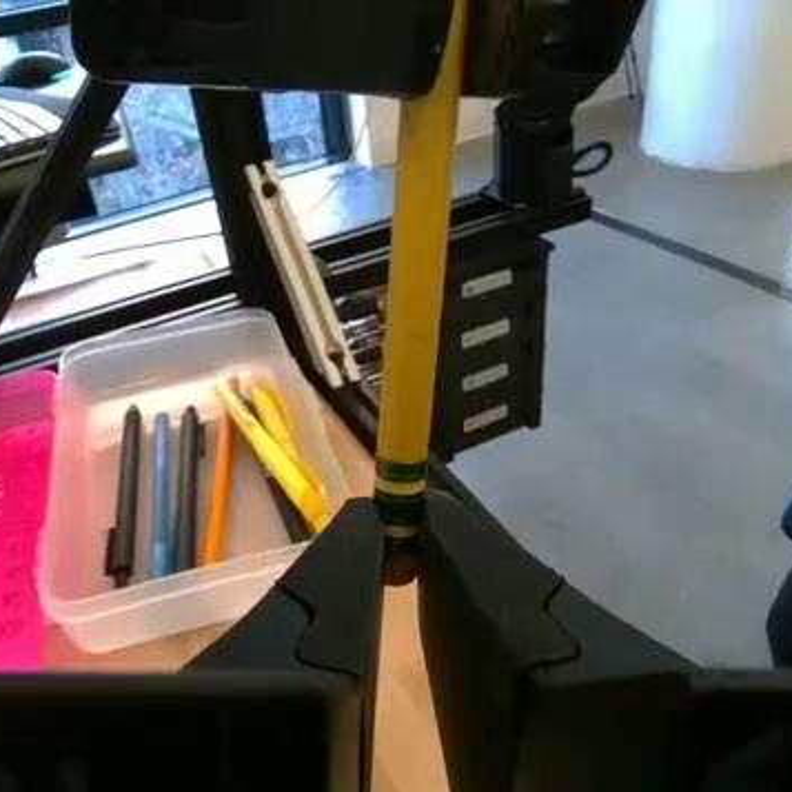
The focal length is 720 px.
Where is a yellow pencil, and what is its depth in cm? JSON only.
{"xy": [413, 265], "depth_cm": 9.4}
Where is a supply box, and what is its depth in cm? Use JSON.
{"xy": [176, 500], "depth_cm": 35.7}
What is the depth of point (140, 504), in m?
0.36
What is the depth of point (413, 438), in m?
0.10
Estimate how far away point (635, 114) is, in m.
3.00
